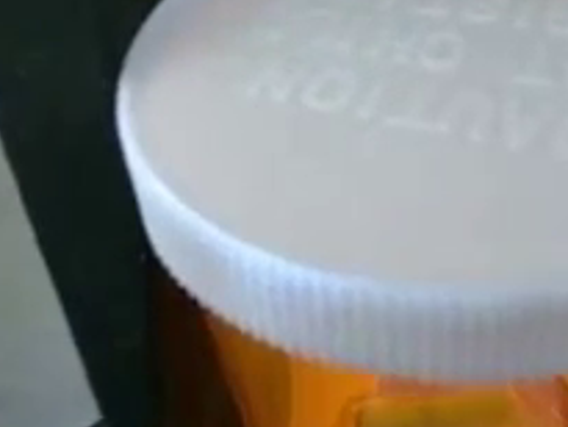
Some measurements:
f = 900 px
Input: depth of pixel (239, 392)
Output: 2.9 inches
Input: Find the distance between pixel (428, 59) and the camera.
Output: 2.4 inches
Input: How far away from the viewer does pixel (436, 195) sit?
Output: 2.1 inches
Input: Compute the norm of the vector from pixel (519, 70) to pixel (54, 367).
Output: 60.8 inches
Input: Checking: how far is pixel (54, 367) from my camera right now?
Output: 60.2 inches
